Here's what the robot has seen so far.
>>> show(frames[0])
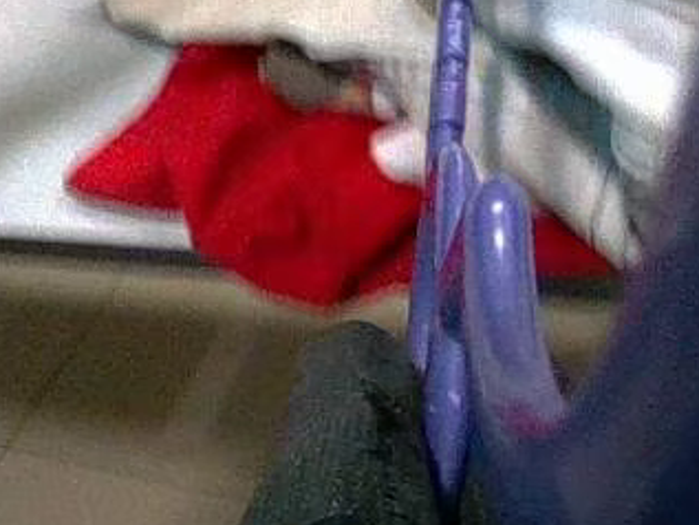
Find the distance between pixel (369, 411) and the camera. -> 7.1 centimeters
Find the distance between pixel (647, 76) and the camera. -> 18.5 centimeters
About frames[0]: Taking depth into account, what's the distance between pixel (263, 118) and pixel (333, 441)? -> 21.9 centimeters
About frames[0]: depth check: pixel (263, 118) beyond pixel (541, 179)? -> yes
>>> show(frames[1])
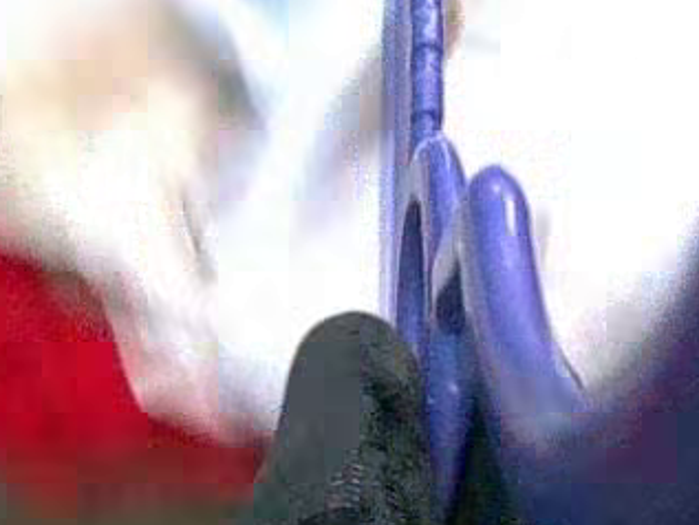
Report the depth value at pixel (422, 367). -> 8.4 centimeters
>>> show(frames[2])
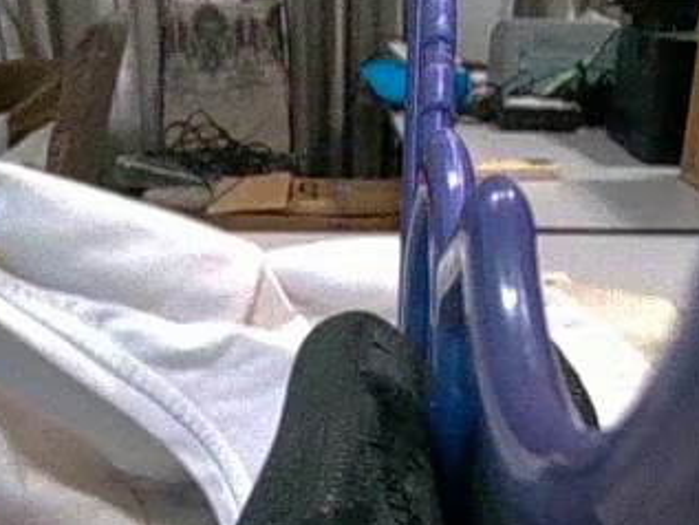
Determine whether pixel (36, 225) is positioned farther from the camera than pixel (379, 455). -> yes
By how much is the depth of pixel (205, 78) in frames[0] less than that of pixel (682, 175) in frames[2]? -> 88.6 centimeters
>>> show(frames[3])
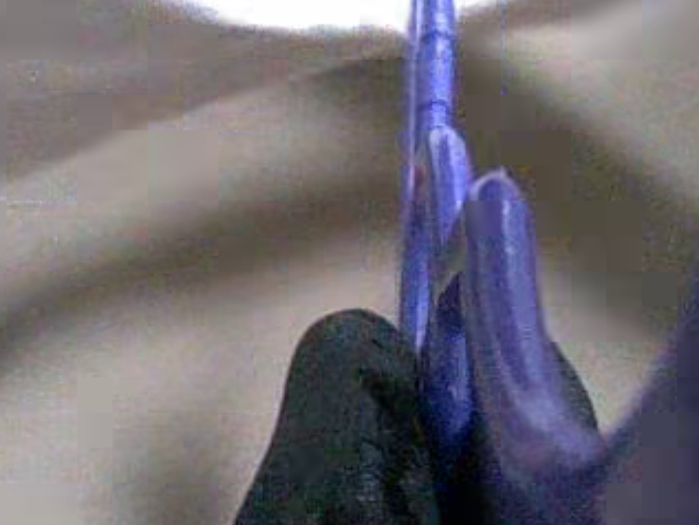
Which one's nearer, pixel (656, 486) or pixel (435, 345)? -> pixel (656, 486)
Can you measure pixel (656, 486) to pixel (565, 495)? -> 0.9 centimeters
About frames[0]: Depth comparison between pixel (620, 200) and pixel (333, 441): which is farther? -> pixel (620, 200)
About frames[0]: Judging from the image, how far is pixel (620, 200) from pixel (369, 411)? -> 14.5 centimeters
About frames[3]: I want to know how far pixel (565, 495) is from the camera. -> 5.9 centimeters
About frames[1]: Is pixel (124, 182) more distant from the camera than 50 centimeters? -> no
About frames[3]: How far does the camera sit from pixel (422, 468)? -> 6.7 centimeters
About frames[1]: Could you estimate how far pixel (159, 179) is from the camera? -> 30.9 centimeters
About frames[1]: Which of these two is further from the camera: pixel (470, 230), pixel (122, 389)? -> pixel (122, 389)
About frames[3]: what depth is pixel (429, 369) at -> 7.7 centimeters
